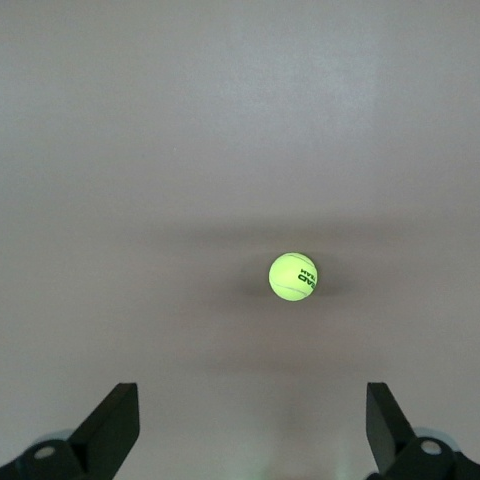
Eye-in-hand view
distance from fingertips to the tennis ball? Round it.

Around 31 cm

